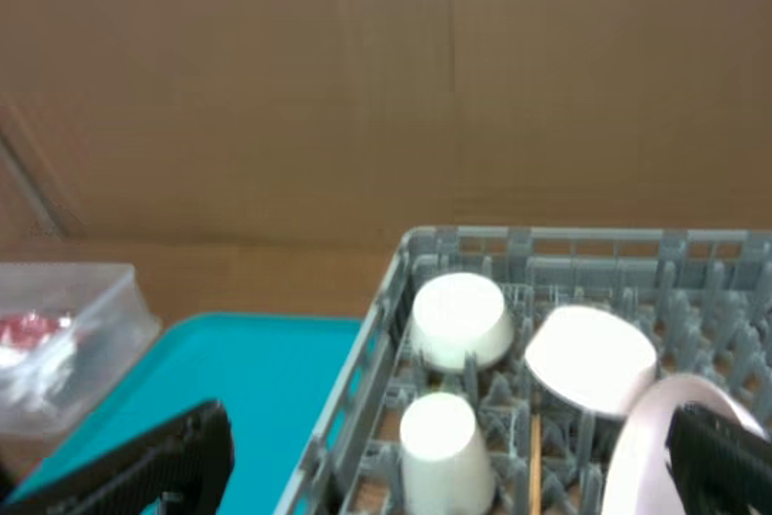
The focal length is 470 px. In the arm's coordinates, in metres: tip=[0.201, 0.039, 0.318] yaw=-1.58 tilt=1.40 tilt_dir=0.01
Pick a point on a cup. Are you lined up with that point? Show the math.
Cup: pixel (449, 478)
Going straight down, the gripper lands: below the image
Error right in the image ≈ -0.022 m
Error up in the image ≈ 0.127 m
Image right, in the arm's axes = (cos(yaw), sin(yaw)) = (cos(-1.58), sin(-1.58)) = (-0.009, -1.000)
Image up, in the arm's axes = (-sin(yaw), cos(yaw)) = (1.000, -0.009)
Move = error right * image right + error up * image up = -0.022 * (-0.009, -1.000) + 0.127 * (1.000, -0.009) = (0.127, 0.021) m
Goal = tip + move = (0.201, 0.039) + (0.127, 0.021) = (0.328, 0.060) m
Distance to move = sqrt(0.127^2 + 0.021^2) = 0.129 m
Lined up (within 0.02 m)? 0.129 >= 0.02, so no
